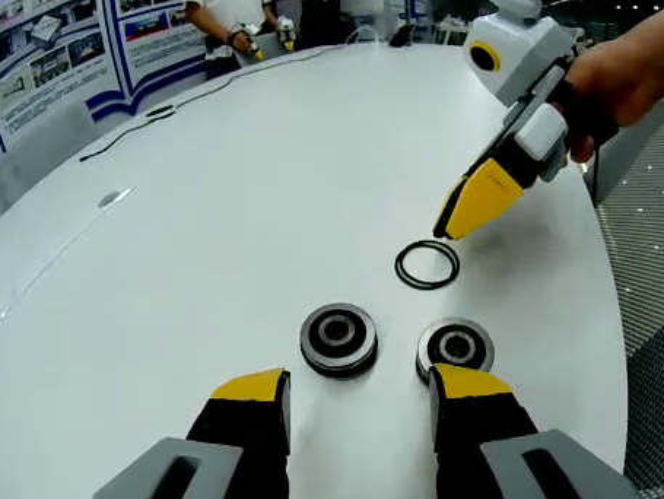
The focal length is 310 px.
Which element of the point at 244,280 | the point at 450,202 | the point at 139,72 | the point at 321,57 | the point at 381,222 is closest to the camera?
the point at 450,202

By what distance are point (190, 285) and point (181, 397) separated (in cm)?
9.6

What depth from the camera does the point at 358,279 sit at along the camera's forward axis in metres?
0.215

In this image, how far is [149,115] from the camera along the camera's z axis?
0.730 metres

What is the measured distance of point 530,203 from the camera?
250 millimetres

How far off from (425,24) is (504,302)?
3853mm

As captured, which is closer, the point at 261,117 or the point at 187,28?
the point at 261,117

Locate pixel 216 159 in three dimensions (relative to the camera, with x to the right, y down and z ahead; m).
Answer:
(-0.164, -0.123, 0.402)

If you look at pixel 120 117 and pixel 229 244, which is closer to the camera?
pixel 229 244

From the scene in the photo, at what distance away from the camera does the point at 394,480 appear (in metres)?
0.116

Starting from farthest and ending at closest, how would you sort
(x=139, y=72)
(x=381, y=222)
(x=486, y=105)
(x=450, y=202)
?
1. (x=139, y=72)
2. (x=486, y=105)
3. (x=381, y=222)
4. (x=450, y=202)

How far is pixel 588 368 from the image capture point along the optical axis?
0.427 feet

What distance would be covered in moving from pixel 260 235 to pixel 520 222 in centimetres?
22.8

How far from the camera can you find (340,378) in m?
0.163

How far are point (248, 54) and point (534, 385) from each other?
5.117ft

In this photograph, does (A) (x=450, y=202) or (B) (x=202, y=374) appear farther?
(A) (x=450, y=202)

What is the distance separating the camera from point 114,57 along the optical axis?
1405 mm

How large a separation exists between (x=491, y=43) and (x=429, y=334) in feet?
0.650

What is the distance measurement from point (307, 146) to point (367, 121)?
0.371ft

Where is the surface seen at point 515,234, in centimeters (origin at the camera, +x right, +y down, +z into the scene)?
(15.1, -1.1, 22.4)

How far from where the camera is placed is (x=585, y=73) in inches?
5.08

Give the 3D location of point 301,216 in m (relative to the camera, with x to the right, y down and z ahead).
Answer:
(-0.028, -0.029, 0.277)

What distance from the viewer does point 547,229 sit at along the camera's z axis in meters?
0.221
